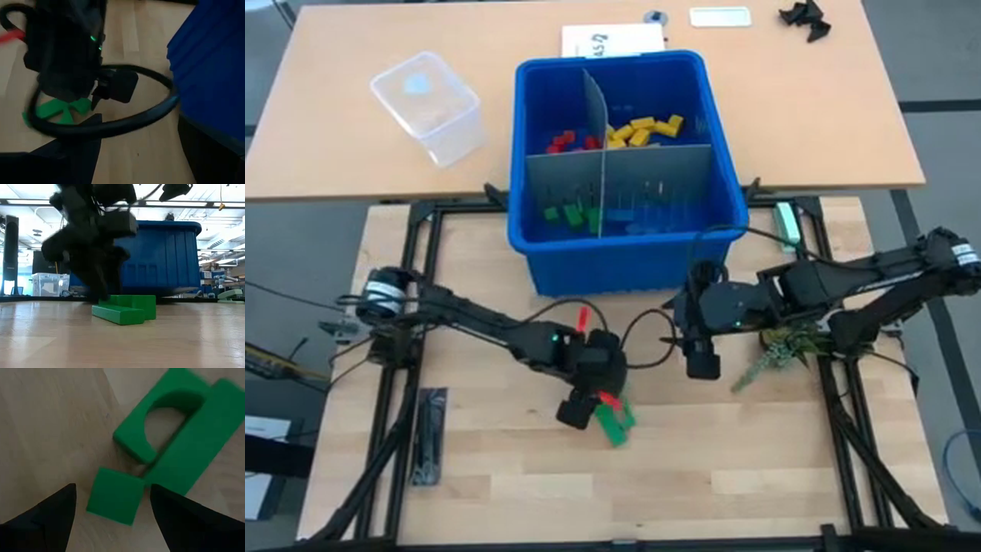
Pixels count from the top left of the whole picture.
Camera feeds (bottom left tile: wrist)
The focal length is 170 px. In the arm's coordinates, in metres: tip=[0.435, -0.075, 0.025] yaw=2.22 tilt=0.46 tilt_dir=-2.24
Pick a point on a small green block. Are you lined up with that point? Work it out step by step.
Small green block: at (114, 495)
Going straight down, the gripper lands at: (115, 490)
Error right in the picture: about -0.001 m
Error up in the picture: about -0.003 m
Picture right, in the arm's axes = (cos(yaw), sin(yaw)) = (cos(2.22), sin(2.22)) = (-0.605, 0.797)
Picture up, in the arm's axes = (-sin(yaw), cos(yaw)) = (-0.797, -0.605)
Move = error right * picture right + error up * picture up = -0.001 * (-0.605, 0.797) + (-0.003) * (-0.797, -0.605) = (0.003, 0.001) m
Target = tip + move = (0.435, -0.075) + (0.003, 0.001) = (0.438, -0.074) m
Length of the move = sqrt(0.003^2 + 0.001^2) = 0.003 m
Lined up (within 0.02 m)? 0.003 < 0.02, so yes
